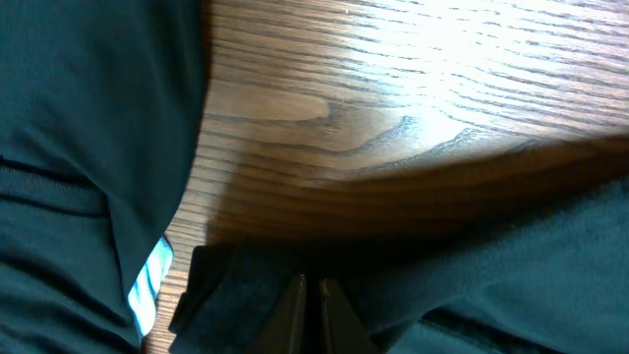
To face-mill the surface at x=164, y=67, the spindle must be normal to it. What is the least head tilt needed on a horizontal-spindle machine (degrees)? 82°
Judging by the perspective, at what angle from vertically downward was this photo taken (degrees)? 24°
